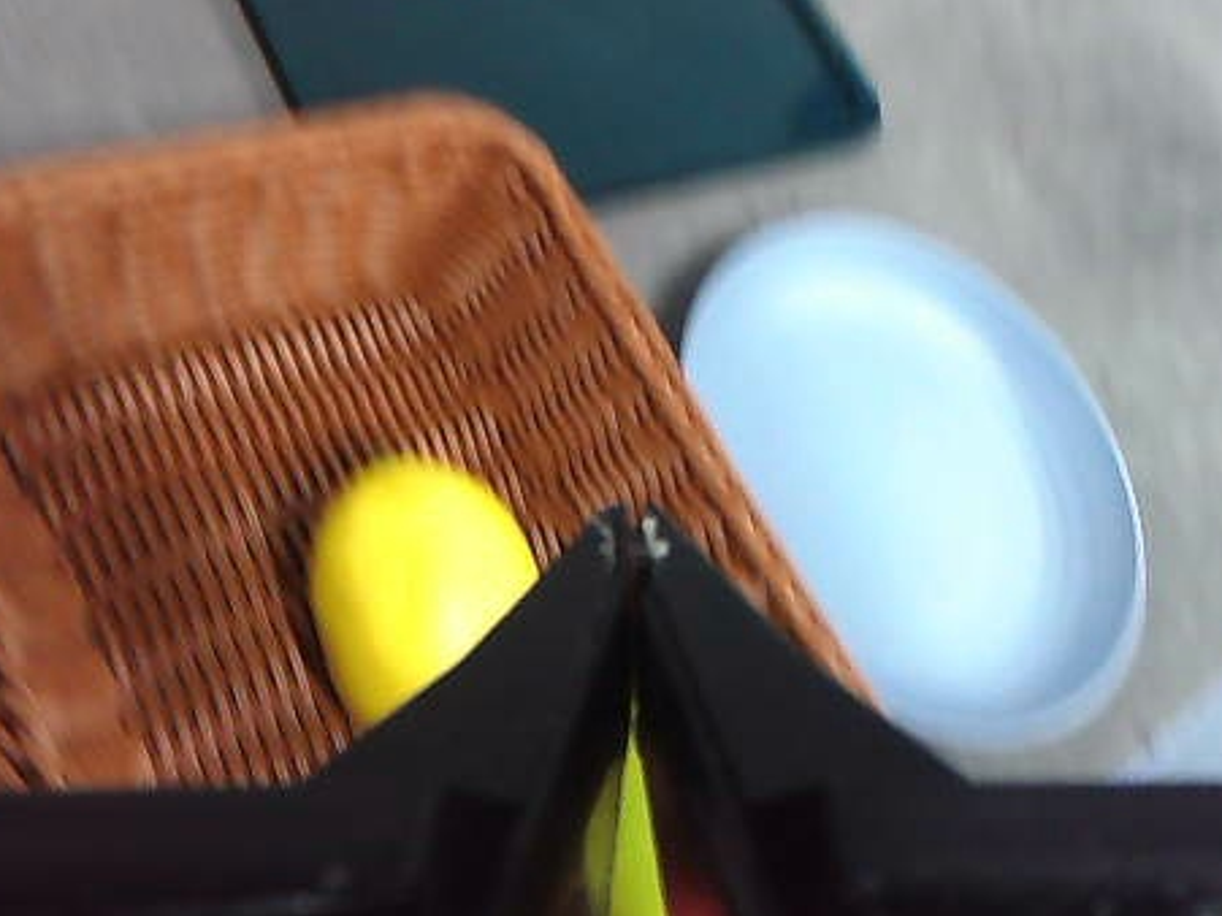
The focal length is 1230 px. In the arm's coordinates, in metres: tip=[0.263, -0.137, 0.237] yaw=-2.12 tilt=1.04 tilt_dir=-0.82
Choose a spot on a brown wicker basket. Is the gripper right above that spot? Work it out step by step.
Brown wicker basket: at (291, 364)
Where the gripper would land: (248, 913)
Error right in the picture ≈ -0.016 m, after correcting for the viewing angle (in raw pixels, the point is right of the landing spot)
Error up in the picture ≈ 0.143 m
Picture right, in the arm's axes = (cos(yaw), sin(yaw)) = (cos(-2.12), sin(-2.12)) = (-0.522, -0.853)
Picture up, in the arm's axes = (-sin(yaw), cos(yaw)) = (0.853, -0.522)
Move = error right × picture right + error up × picture up = -0.016 × (-0.522, -0.853) + 0.143 × (0.853, -0.522) = (0.130, -0.061) m
Goal = tip + move = (0.263, -0.137) + (0.130, -0.061) = (0.393, -0.198) m
Distance to move = √(0.130² + (-0.061)²) = 0.144 m
Lined up (within 0.02 m)? 0.144 ≥ 0.02, so no
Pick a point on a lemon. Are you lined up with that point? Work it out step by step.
Lemon: at (418, 584)
Where the gripper would land: (248, 913)
Error right in the picture ≈ 0.018 m
Error up in the picture ≈ 0.061 m
Picture right, in the arm's axes = (cos(yaw), sin(yaw)) = (cos(-2.12), sin(-2.12)) = (-0.522, -0.853)
Picture up, in the arm's axes = (-sin(yaw), cos(yaw)) = (0.853, -0.522)
Move = error right × picture right + error up × picture up = 0.018 × (-0.522, -0.853) + 0.061 × (0.853, -0.522) = (0.043, -0.047) m
Goal = tip + move = (0.263, -0.137) + (0.043, -0.047) = (0.306, -0.184) m
Distance to move = √(0.043² + (-0.047)²) = 0.064 m
Lined up (within 0.02 m)? 0.064 ≥ 0.02, so no
